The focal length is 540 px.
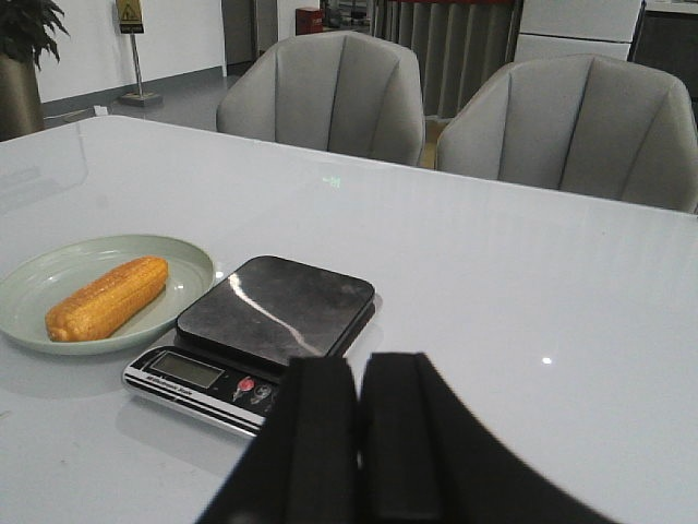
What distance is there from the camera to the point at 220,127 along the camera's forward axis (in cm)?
123.6

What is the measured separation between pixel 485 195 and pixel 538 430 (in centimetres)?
47.9

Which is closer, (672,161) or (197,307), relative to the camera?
(197,307)

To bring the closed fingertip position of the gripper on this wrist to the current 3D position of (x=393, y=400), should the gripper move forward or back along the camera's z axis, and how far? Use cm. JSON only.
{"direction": "back", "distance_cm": 2.5}

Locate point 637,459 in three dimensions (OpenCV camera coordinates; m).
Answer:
(0.208, 0.149, 0.386)

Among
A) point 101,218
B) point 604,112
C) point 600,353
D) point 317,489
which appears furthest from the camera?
point 604,112

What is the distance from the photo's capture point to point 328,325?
0.445m

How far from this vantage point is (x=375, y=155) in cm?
120.3

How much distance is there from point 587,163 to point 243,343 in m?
0.903

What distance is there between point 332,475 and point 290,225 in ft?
2.102

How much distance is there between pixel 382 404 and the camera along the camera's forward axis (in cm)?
9.0

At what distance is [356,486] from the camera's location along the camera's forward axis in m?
0.075

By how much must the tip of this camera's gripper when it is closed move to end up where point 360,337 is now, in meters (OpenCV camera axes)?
(0.011, 0.050, 0.377)

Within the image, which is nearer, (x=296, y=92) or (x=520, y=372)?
(x=520, y=372)

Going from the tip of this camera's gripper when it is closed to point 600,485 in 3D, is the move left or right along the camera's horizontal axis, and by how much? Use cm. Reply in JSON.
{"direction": "right", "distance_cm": 16.9}

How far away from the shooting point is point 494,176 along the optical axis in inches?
45.02

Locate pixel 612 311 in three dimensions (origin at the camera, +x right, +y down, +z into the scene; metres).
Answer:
(0.272, 0.064, 0.553)

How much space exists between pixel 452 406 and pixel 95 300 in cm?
43.1

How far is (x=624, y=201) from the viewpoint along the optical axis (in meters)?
1.035

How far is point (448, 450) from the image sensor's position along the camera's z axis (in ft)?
0.261

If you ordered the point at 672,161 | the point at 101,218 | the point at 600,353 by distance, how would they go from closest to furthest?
the point at 600,353
the point at 101,218
the point at 672,161

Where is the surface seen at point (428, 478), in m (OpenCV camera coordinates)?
(0.011, 0.032, 0.075)

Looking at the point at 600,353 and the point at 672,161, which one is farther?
the point at 672,161

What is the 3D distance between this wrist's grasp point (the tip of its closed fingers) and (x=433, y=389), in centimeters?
2.5

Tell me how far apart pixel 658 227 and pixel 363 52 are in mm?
750

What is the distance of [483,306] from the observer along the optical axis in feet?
1.811

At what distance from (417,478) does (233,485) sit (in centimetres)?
2.5
